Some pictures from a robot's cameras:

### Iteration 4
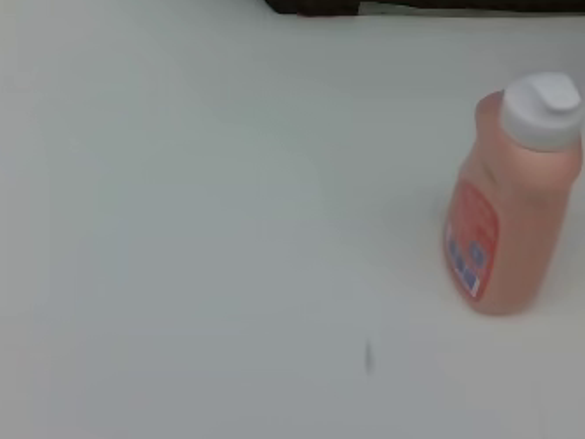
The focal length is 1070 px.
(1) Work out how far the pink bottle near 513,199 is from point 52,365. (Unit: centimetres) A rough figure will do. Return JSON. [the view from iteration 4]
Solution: {"estimate_cm": 19}
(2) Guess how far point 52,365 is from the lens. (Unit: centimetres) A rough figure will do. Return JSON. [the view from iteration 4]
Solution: {"estimate_cm": 42}

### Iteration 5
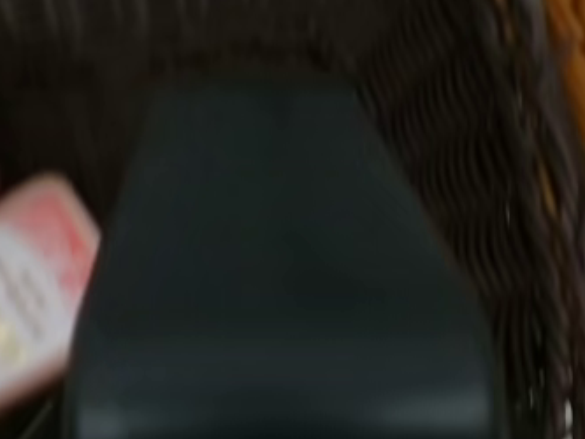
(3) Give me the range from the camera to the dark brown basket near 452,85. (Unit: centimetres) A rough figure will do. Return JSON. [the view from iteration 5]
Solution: {"estimate_cm": 32}
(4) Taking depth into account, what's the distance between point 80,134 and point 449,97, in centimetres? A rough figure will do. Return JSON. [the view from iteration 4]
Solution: {"estimate_cm": 18}
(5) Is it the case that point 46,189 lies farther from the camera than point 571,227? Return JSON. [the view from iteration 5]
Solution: {"estimate": true}
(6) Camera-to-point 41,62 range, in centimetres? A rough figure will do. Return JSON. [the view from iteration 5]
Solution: {"estimate_cm": 36}
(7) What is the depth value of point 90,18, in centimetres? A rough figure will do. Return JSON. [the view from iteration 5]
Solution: {"estimate_cm": 35}
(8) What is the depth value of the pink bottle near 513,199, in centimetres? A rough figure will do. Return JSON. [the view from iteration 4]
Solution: {"estimate_cm": 39}
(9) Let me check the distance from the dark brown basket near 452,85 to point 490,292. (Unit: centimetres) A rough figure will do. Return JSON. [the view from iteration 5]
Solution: {"estimate_cm": 6}
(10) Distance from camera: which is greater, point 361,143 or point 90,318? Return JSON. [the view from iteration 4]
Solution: {"estimate": "point 361,143"}
